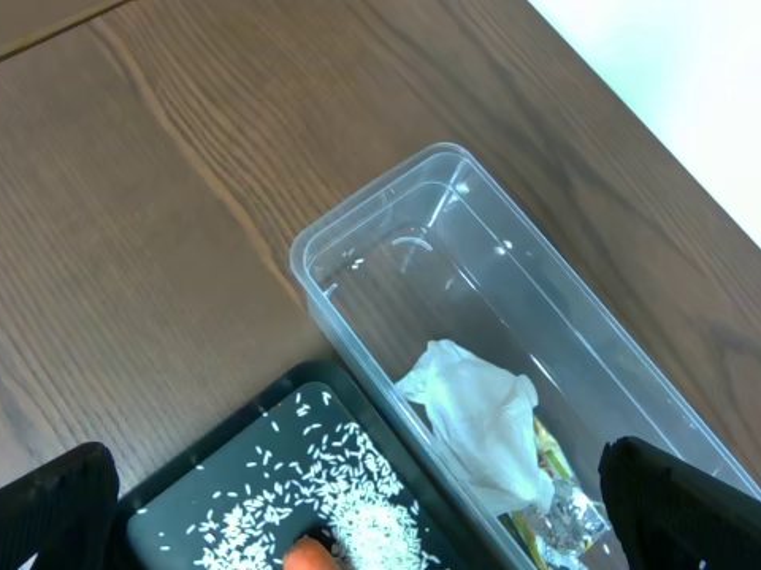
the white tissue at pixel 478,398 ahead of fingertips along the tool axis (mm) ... 217
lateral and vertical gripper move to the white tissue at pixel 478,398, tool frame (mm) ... right: 83, down: 156
